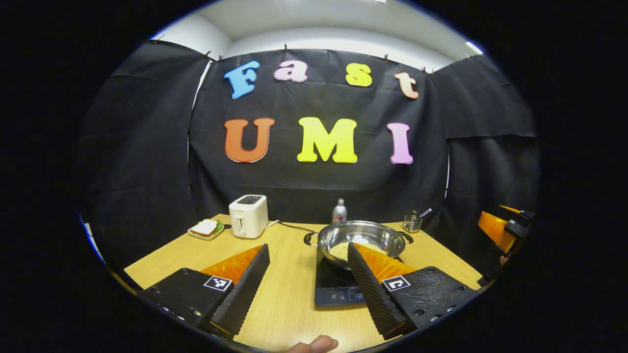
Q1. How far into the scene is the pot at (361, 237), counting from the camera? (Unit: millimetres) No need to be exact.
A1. ~466 millimetres

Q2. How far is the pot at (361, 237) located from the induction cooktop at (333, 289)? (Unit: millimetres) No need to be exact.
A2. ~234 millimetres

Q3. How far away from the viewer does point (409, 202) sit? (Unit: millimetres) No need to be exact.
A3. ~827 millimetres

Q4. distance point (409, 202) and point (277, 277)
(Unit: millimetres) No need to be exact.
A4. ~859 millimetres

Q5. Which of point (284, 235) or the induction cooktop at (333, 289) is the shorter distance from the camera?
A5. the induction cooktop at (333, 289)

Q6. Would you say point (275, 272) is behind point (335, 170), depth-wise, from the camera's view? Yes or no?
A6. no

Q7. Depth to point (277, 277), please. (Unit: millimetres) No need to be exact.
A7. ~330 millimetres

